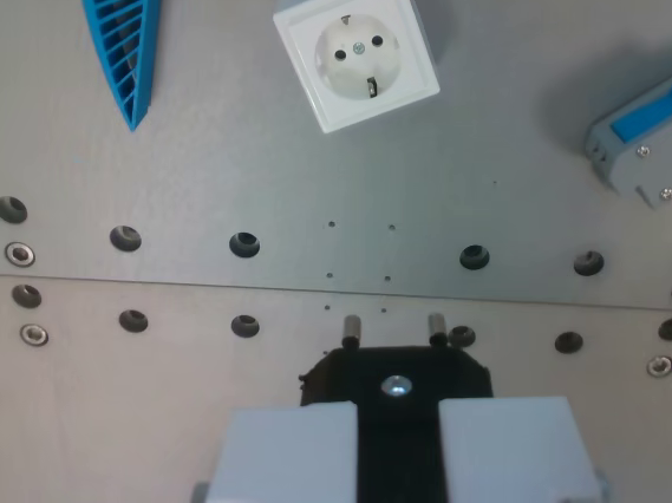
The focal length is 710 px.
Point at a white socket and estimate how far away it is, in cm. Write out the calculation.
Pixel: (350, 25)
Endpoints: (294, 65), (419, 19)
Apparent span = √((419 − 294)² + (65 − 19)²) = 133 px
True span ≈ 6.1 cm
Distance from the camera = focal length × true span ÷ apparent span = 710 × 6.1 ÷ 133 = 32.6 cm
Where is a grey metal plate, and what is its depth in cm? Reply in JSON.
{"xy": [549, 30], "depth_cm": 37.6}
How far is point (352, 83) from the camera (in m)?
0.35
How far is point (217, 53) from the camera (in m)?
0.38
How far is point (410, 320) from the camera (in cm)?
46.3
